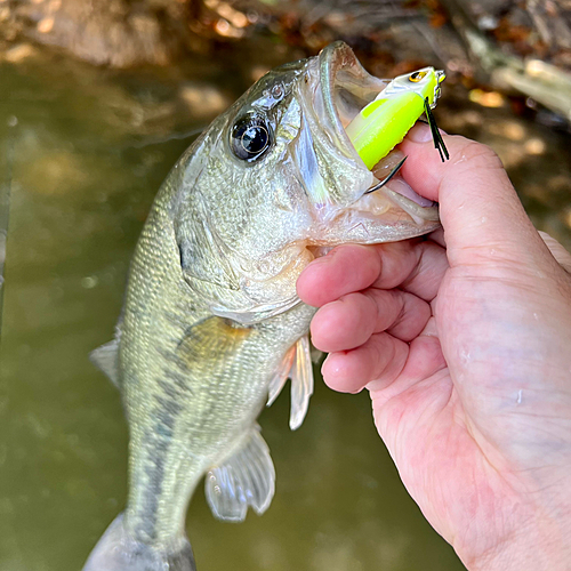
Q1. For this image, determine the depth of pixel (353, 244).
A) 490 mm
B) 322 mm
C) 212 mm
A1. C

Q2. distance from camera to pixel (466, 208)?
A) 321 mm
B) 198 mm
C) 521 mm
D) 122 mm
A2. B

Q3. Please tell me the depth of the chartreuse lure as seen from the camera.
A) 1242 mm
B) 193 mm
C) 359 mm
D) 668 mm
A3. B

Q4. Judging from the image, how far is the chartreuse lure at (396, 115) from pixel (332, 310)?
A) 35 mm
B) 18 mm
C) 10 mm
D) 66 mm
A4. D

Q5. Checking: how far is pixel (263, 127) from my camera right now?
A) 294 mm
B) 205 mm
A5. B

